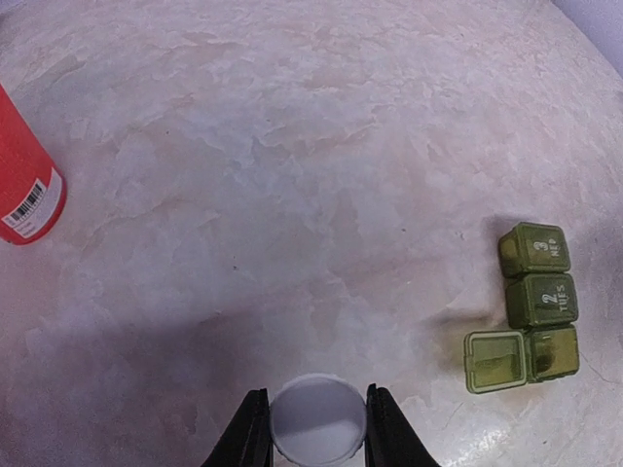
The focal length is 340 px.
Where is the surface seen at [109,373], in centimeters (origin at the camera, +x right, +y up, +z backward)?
(-9.2, -6.3, -12.9)

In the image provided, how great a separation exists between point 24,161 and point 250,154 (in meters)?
0.12

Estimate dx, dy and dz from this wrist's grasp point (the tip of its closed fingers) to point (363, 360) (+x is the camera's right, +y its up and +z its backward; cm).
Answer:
(2.2, -0.8, -5.6)

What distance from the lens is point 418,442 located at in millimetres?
64

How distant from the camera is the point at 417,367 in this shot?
0.500 feet

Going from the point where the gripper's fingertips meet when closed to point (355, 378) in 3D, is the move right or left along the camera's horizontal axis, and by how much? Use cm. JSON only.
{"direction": "right", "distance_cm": 1.8}

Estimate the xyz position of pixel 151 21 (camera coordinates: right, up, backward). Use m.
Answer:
(-0.134, 0.176, -0.226)

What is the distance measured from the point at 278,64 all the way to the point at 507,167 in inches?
6.99

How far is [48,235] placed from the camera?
5.80 inches

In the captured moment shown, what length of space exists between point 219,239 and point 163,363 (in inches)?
2.55

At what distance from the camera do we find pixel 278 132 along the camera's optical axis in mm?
194

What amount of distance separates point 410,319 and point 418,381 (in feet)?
0.10

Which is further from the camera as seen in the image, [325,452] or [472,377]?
[472,377]

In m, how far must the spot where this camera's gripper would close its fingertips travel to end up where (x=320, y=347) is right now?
0.06

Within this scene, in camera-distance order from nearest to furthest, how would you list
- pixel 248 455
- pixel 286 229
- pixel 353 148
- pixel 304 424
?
1. pixel 248 455
2. pixel 304 424
3. pixel 286 229
4. pixel 353 148

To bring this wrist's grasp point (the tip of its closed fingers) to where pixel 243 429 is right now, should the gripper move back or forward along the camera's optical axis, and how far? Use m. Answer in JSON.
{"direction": "back", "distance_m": 0.024}

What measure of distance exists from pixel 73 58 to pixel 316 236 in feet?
0.78

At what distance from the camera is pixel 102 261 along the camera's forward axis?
14.8 cm

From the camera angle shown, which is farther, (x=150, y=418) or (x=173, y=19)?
(x=173, y=19)

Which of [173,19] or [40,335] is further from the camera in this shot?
[173,19]

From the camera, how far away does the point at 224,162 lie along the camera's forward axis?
18.1cm

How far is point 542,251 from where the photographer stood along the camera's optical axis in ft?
0.53

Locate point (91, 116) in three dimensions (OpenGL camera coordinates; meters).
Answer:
(-0.142, 0.076, -0.181)

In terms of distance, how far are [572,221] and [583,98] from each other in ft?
0.70

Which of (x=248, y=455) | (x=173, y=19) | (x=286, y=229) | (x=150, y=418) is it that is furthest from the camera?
(x=173, y=19)

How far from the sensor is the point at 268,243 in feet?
0.55

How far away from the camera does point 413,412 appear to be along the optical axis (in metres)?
0.14
